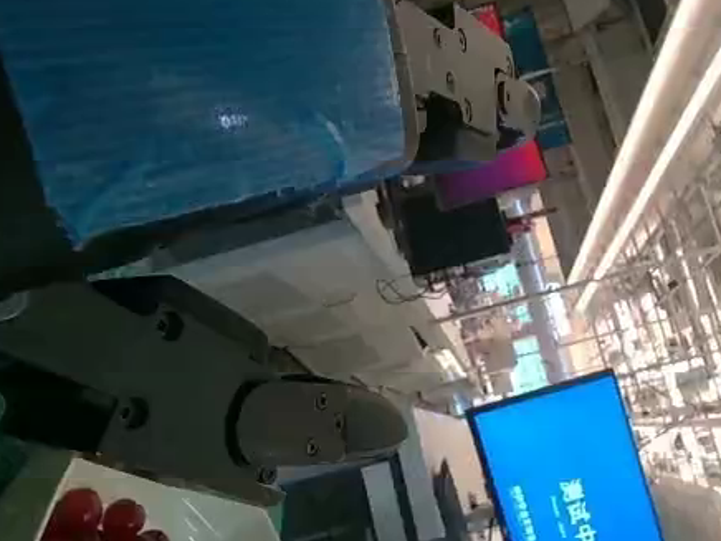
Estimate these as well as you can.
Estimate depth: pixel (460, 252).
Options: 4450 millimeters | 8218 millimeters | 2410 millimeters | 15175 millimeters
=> 2410 millimeters
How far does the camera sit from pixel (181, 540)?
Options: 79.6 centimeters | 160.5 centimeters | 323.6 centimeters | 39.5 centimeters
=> 39.5 centimeters
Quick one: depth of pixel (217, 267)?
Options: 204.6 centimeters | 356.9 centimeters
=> 204.6 centimeters
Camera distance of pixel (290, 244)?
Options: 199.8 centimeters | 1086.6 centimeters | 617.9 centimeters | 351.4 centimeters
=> 199.8 centimeters
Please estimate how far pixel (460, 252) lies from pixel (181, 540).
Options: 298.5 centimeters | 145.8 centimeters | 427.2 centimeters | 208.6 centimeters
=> 208.6 centimeters
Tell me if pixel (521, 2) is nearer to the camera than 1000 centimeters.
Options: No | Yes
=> Yes
